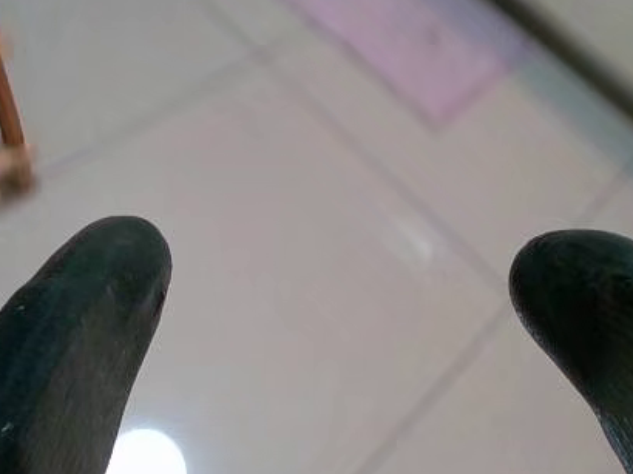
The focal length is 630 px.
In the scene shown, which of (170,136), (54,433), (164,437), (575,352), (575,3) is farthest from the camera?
(575,3)

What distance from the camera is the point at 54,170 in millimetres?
770

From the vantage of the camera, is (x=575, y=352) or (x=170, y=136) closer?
(x=575, y=352)

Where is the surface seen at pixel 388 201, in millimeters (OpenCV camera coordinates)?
(98, -49, 863)

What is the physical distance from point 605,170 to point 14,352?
1008 millimetres

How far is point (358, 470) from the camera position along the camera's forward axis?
0.71 metres

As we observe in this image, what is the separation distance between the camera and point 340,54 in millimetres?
938

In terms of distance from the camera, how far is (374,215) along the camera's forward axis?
852 mm

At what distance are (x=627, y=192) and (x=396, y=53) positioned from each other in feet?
1.33

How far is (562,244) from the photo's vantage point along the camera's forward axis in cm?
9.2

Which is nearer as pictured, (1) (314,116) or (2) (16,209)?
(2) (16,209)

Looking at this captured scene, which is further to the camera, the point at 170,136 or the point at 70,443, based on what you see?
the point at 170,136

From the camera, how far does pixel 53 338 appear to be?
64 mm

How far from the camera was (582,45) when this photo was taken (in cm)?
106.3

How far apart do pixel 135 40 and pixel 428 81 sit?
1.440ft

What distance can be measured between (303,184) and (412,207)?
155 millimetres

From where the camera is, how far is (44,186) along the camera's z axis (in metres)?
0.76

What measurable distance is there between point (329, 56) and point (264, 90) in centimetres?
12.2

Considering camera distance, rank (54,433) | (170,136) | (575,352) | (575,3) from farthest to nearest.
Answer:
(575,3) > (170,136) > (575,352) > (54,433)

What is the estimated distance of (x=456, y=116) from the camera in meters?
0.94

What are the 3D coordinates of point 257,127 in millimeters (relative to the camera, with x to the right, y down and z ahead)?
(-83, -152, 861)

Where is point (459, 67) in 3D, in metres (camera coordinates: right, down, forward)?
(0.224, -0.267, 0.977)

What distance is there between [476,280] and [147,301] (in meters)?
0.79
